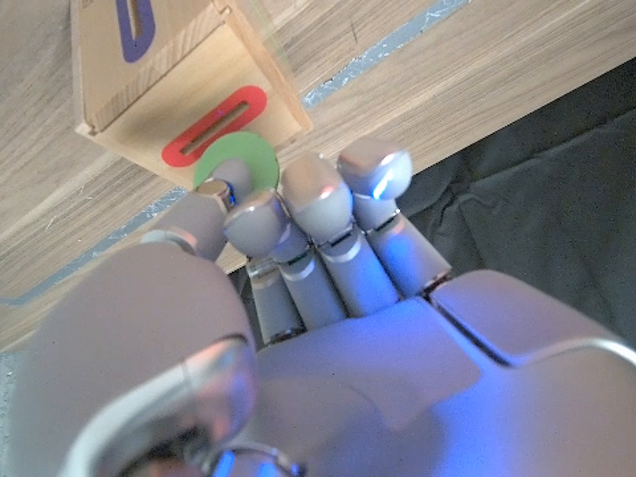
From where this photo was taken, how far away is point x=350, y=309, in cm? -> Approx. 9.9 cm.
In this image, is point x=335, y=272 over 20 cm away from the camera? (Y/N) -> N.
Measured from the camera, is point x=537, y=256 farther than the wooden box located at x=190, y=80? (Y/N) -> Y.
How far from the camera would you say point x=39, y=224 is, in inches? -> Approx. 10.7 in.
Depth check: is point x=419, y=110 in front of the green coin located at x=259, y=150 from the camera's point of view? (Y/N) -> N.
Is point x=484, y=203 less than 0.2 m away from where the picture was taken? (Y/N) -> N.
